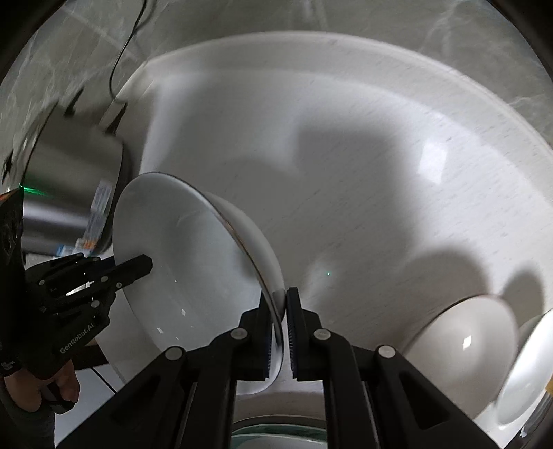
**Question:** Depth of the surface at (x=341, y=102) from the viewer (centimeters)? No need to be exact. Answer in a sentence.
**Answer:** It's about 18cm away.

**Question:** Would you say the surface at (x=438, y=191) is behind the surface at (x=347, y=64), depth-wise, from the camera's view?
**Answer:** No.

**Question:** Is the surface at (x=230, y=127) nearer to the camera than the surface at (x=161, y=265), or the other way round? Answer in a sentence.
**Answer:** The surface at (x=161, y=265) is nearer the lens.

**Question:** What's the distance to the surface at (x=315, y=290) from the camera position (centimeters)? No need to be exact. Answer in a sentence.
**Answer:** The depth is 17cm.

